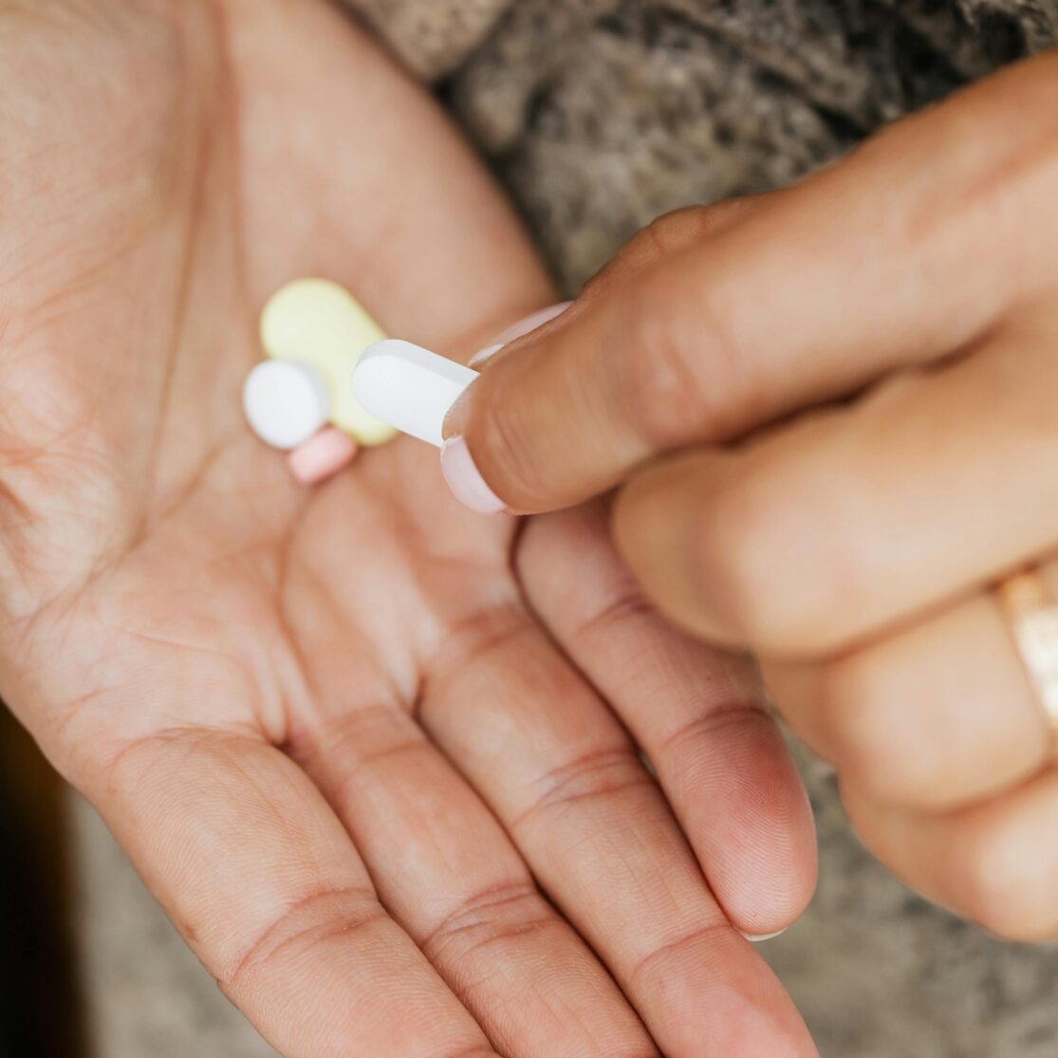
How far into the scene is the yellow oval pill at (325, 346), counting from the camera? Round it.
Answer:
Approx. 27 centimetres
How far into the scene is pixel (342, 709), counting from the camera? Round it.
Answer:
Approx. 24 centimetres
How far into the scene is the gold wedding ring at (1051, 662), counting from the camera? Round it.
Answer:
Approx. 19 centimetres
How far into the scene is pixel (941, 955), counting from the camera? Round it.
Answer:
Approx. 26 centimetres
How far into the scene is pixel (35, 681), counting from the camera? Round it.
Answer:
Approx. 23 centimetres
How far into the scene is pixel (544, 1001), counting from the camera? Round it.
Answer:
Approx. 22 centimetres
